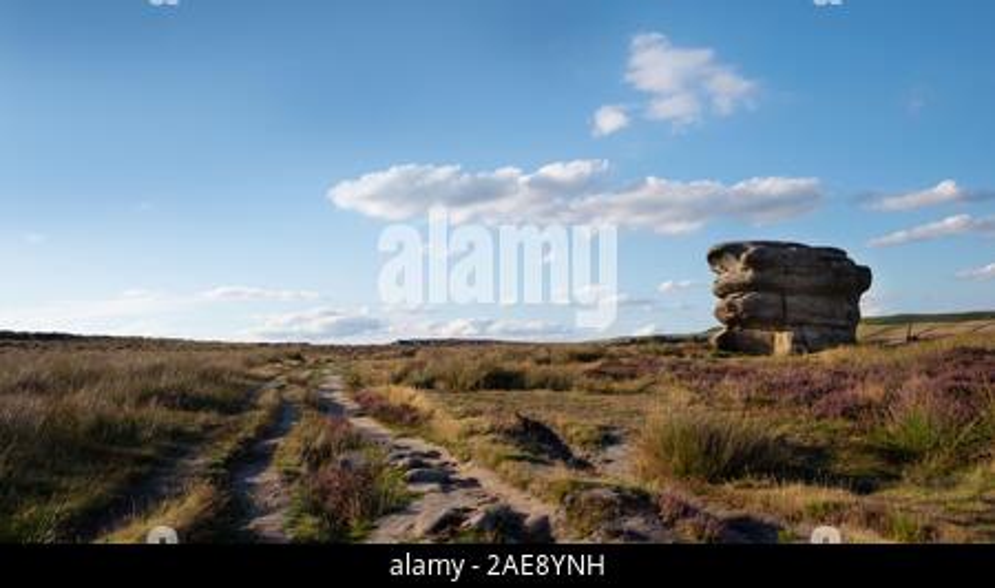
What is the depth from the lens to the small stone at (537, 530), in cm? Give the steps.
Edge pixels: (523, 528), (552, 528)
Actual size parallel to the image plane: about 29.1 cm
Size in pixels = 552 - 523 = 29 px
Focal length: about 990 px
Depth = focal length * actual size / size in pixels = 990 * 29.1 / 29 = 993.4 cm
